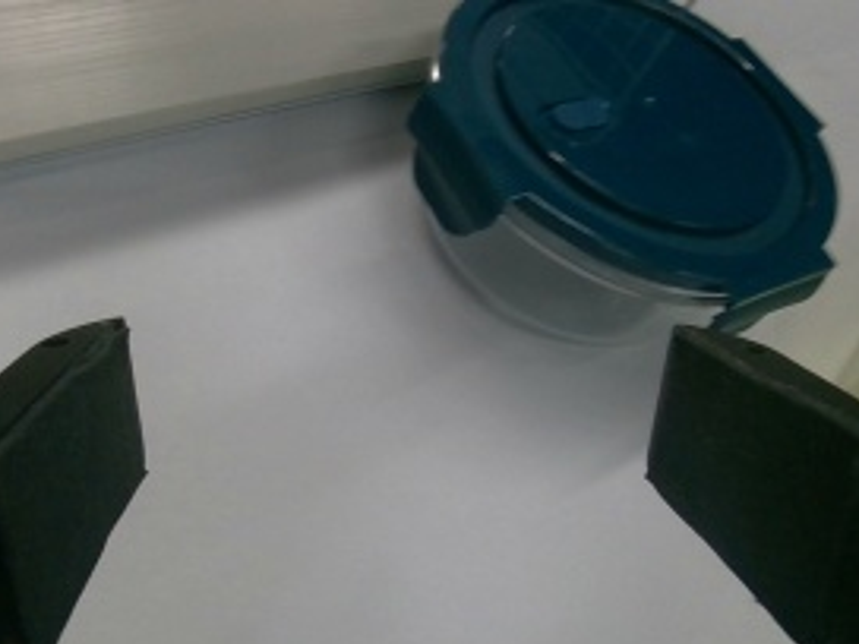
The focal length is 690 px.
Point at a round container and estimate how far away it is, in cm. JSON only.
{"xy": [626, 178], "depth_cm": 20.9}
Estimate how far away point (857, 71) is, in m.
0.42
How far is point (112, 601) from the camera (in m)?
0.18
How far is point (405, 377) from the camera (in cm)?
24.0
